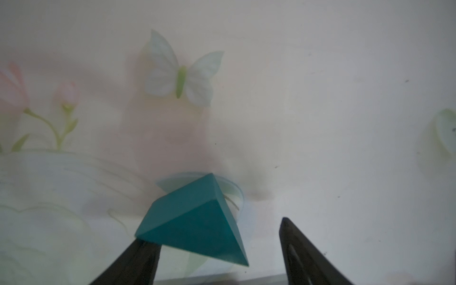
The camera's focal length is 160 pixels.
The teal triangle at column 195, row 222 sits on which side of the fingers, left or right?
Left, as far as I can tell.
